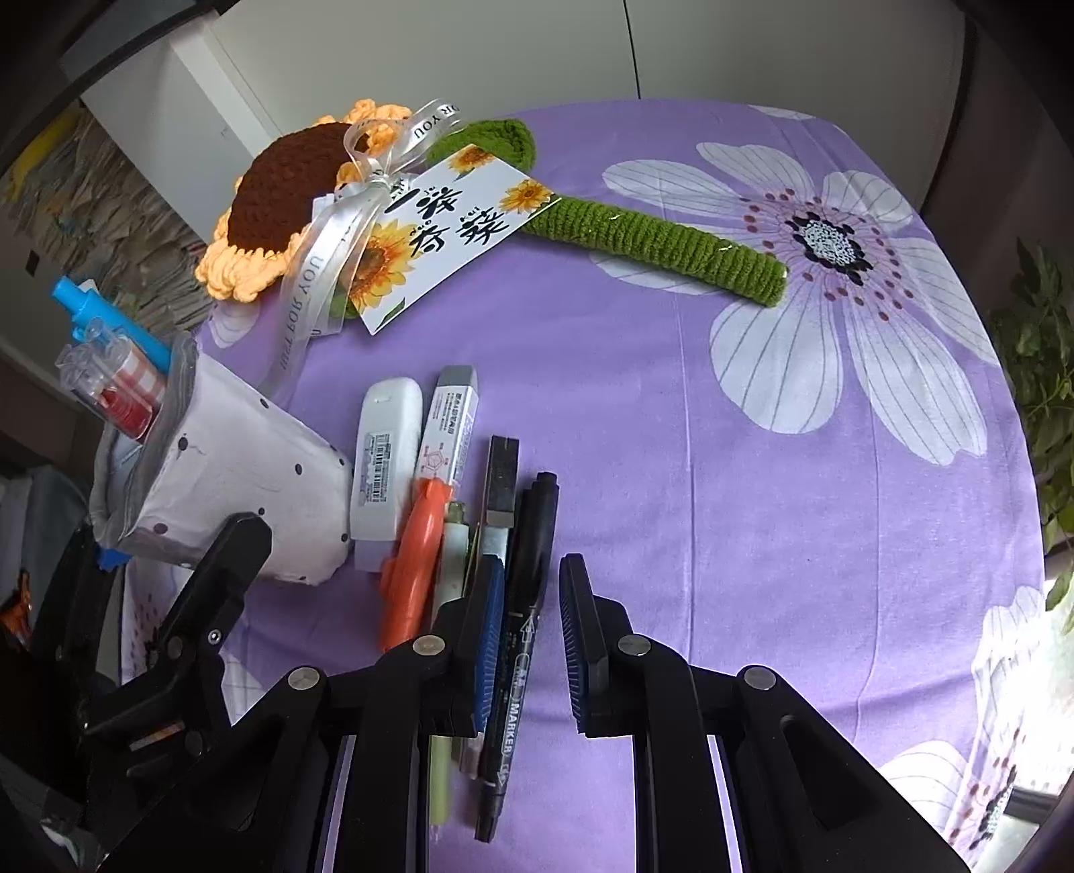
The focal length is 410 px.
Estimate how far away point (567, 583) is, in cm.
10.7
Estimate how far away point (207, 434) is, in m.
0.086
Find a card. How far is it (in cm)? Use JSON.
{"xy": [437, 236], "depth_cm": 17.6}
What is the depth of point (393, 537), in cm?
14.0
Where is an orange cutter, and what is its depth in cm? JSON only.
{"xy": [413, 571], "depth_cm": 13.0}
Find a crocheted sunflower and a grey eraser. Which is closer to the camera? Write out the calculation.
Crocheted sunflower: at (282, 195), depth: about 19.3 cm
Grey eraser: at (447, 430), depth: about 15.4 cm
Comparison: 15.4 < 19.3
Closer to the camera: grey eraser
